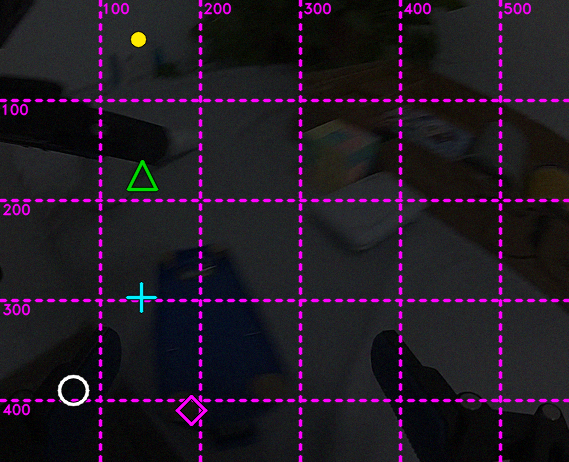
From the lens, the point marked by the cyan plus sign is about 9.9 inches away.
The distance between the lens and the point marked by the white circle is 2.6 inches.
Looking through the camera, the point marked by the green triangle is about 14.7 inches away.
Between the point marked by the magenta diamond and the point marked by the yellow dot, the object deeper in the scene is the point marked by the yellow dot.
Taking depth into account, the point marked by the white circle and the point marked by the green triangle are 13.7 inches apart.
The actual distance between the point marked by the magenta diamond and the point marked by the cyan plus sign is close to 5.7 inches.
